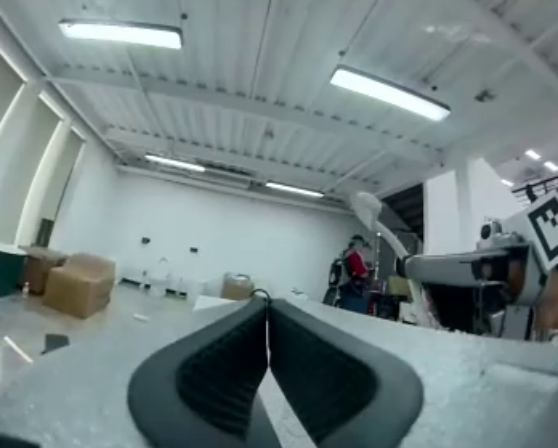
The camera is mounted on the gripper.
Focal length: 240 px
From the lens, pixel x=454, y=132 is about 2.68m away.
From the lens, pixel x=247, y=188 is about 4.91m away.
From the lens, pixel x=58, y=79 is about 2.12m away.
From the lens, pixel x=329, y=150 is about 3.75m away.
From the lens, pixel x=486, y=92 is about 1.50m away.
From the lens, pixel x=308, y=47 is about 1.79m away.
